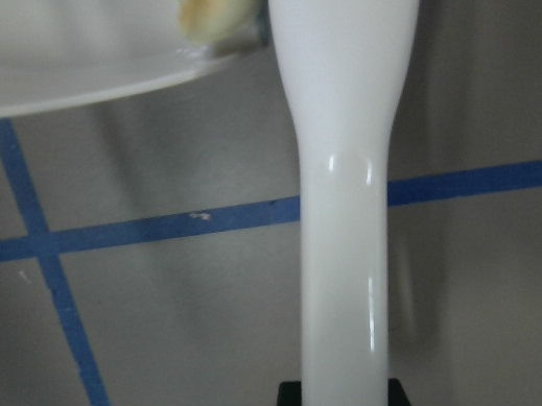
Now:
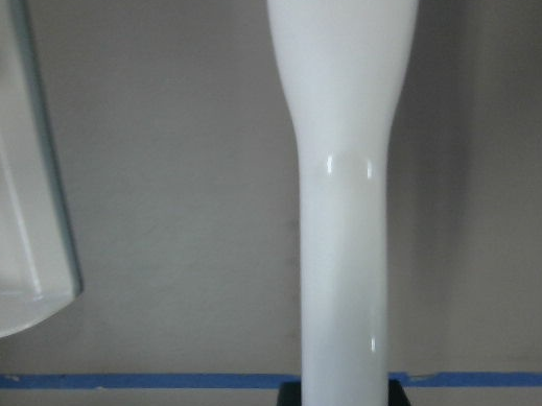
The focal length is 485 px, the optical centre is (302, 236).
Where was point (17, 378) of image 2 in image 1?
[204, 221]
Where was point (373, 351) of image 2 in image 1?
moved
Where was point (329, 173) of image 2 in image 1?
moved
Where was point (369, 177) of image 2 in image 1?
moved
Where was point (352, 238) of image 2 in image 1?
moved
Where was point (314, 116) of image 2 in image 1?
moved
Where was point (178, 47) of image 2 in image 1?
out of view
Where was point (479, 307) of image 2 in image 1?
out of view
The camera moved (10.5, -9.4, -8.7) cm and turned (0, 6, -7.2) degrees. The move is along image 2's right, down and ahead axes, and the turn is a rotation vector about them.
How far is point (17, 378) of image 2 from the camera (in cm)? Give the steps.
Same point in image 1: (204, 221)
Lens distortion: small
Without the rotation = (204, 221) rotated by (0, -6, 7.2) degrees = (153, 205)
Shift in y = 205 - 378 = -173 px
Pixels from centre = 205 - 236 = -31 px
Depth = (focal length * move down - pixels from centre * move ahead) / shift = (485 * (-9.4) - (-31) * (-8.7)) / (-173) = (-4559 - 269.7) / (-173) = -4828.7 / (-173) = 27.9 cm
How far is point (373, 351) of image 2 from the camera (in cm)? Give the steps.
Same point in image 1: it moved, so can't triangulate
Depth by eye ~ 13.0 cm
